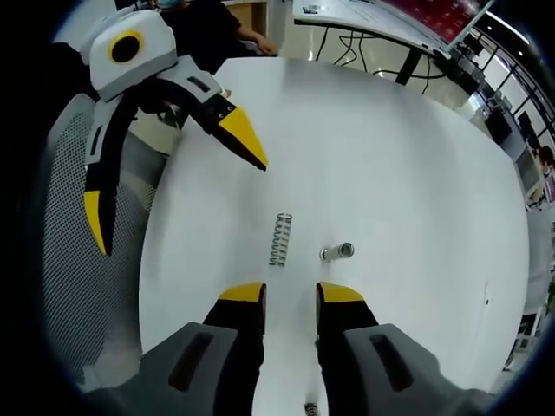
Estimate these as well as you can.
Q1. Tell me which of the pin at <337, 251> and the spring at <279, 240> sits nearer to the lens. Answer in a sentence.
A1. The pin is in front.

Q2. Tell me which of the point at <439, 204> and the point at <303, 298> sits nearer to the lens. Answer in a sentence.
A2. The point at <303, 298> is in front.

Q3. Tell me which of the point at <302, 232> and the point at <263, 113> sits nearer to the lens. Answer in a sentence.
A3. The point at <302, 232> is in front.

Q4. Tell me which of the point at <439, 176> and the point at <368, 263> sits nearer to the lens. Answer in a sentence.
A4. The point at <368, 263> is in front.

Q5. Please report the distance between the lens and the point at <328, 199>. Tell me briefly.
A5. Roughly 19.8cm from the viewpoint.

